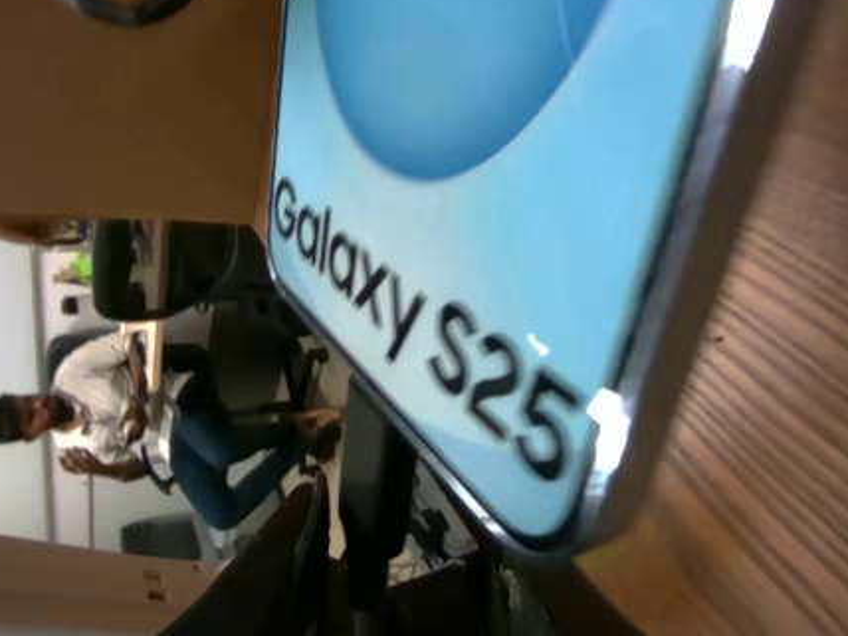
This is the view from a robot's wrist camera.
Compared with the jaws, the phone at column 533, row 78 is off to the right.
The up/down offset of the phone at column 533, row 78 from the tool axis, in the tool frame, is 64 millimetres up.
